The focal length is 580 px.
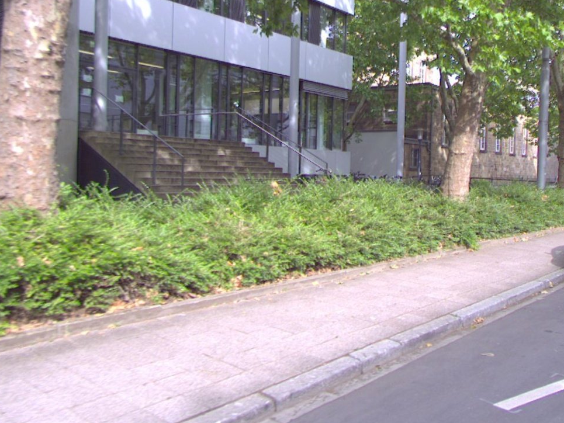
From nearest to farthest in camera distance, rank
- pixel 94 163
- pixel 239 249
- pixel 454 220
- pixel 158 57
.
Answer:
pixel 239 249 → pixel 454 220 → pixel 94 163 → pixel 158 57

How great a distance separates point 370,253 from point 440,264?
1.37m

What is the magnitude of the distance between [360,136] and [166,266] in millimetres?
31605

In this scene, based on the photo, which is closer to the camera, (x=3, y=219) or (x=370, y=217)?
(x=3, y=219)

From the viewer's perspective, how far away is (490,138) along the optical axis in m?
49.4

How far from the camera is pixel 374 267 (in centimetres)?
836

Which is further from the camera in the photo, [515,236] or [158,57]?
[158,57]

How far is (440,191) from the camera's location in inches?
455

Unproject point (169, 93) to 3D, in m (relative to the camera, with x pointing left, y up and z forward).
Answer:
(4.08, 4.19, 21.50)

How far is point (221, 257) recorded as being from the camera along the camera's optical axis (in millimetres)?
6779

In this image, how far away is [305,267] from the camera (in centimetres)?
743

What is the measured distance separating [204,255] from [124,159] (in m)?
7.81

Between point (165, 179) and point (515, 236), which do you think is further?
point (165, 179)

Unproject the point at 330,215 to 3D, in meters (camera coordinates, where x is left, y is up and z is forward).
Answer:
(-0.77, -0.05, 9.02)

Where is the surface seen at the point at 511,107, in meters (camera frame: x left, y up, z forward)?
(-17.10, 7.48, 41.71)

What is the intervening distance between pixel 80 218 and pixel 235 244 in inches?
74.8

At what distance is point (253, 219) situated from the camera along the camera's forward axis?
7.41m

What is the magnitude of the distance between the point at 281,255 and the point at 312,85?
21.1 meters

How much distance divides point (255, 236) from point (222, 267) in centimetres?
53

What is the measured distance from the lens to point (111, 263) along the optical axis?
529 cm

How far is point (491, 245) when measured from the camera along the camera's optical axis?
11017 millimetres

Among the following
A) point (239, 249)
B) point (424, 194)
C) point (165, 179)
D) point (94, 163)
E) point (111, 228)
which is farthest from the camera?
point (94, 163)

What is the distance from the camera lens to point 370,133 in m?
39.2
